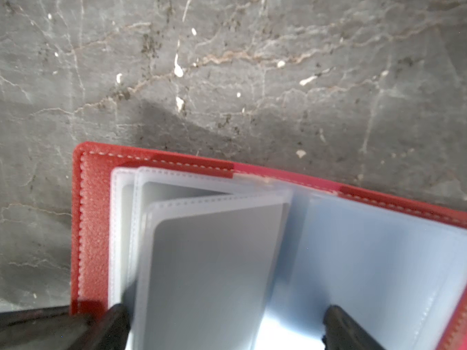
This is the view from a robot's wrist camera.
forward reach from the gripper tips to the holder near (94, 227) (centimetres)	1.1
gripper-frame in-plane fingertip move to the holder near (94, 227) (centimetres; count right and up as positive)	[-5.0, 3.3]
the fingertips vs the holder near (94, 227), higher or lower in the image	lower
